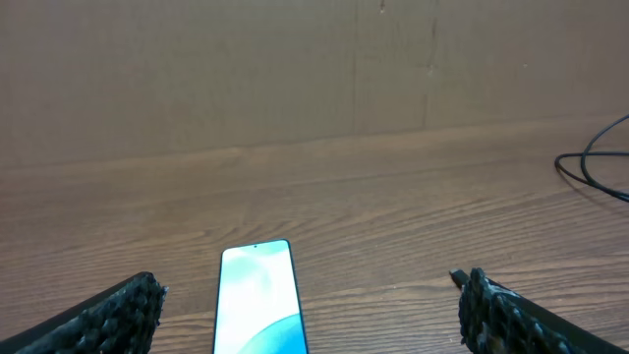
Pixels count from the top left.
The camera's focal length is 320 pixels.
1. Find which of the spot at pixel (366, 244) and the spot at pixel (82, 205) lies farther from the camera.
The spot at pixel (82, 205).
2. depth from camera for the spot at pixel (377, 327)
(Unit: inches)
10.7 in.
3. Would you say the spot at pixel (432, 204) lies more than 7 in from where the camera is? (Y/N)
Y.
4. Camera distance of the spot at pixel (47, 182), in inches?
20.9 in.
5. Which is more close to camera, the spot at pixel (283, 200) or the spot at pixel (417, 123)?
The spot at pixel (283, 200).
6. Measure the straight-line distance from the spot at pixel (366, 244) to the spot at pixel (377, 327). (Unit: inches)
4.1 in.
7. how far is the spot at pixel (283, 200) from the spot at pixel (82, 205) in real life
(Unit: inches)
11.7 in.
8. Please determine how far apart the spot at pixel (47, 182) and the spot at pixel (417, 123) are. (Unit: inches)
26.7 in.
